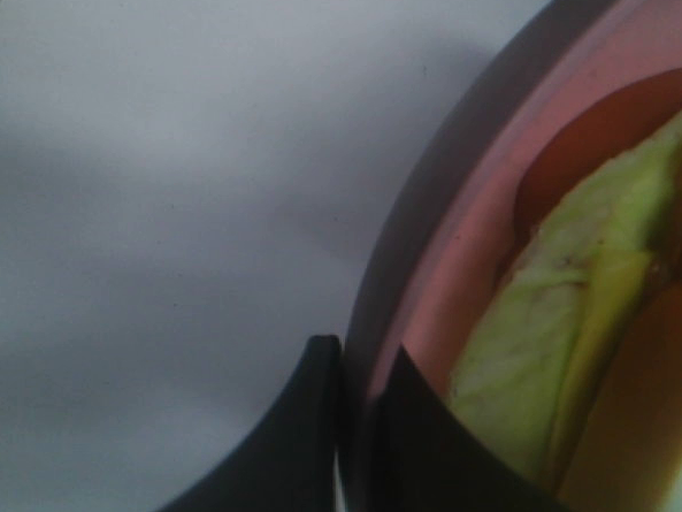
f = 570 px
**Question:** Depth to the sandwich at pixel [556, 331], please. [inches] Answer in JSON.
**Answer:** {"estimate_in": 4.1}

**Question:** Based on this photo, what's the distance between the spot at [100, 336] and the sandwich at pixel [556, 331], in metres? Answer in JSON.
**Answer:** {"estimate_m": 0.182}

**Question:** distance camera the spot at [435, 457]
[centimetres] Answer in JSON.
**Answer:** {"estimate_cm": 7.5}

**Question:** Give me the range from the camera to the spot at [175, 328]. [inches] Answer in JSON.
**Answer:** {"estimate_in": 9.5}

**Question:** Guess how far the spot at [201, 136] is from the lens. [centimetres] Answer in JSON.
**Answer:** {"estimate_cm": 21.6}

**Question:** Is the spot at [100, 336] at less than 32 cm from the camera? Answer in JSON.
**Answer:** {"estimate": true}

